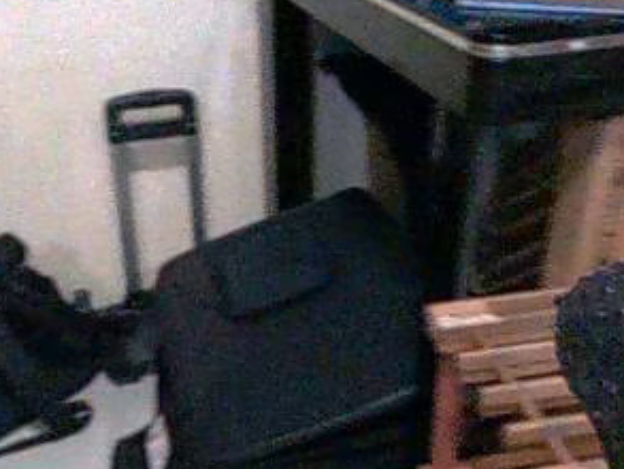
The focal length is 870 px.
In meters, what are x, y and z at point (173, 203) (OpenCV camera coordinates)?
(-0.224, -0.051, 1.369)

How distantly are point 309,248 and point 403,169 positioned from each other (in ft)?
0.508

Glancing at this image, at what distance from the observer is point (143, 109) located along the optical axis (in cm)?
127.3

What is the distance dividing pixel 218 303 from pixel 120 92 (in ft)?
1.303

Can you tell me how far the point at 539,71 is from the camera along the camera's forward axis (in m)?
0.679

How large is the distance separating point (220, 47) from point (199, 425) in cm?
60.5

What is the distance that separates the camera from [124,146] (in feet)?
4.272

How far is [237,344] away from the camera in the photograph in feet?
3.317

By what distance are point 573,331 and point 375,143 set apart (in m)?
1.146

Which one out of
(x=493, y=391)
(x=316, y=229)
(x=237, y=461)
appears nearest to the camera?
(x=493, y=391)

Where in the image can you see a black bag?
(282,369)

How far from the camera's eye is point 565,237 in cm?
77.9

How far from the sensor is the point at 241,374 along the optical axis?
96.7cm

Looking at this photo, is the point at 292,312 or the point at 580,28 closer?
the point at 580,28

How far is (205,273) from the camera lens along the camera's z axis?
1145mm

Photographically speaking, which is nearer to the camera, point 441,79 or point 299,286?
point 441,79

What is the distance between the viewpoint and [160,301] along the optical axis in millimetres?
1131

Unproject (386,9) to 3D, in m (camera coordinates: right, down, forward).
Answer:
(0.067, -0.210, 0.814)
